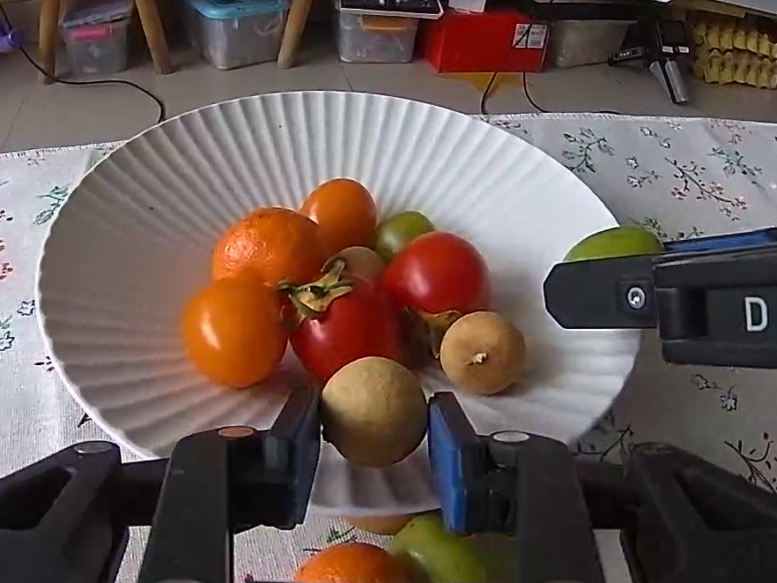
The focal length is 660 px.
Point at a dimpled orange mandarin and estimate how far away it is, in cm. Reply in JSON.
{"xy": [270, 247], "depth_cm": 20.9}
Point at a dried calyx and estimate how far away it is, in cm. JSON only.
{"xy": [323, 294], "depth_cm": 19.3}
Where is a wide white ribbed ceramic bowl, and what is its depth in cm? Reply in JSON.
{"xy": [111, 269], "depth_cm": 21.4}
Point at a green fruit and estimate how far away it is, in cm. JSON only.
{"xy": [437, 551], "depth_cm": 15.6}
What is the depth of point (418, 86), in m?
1.142
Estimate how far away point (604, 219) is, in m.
0.242
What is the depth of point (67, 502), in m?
0.077
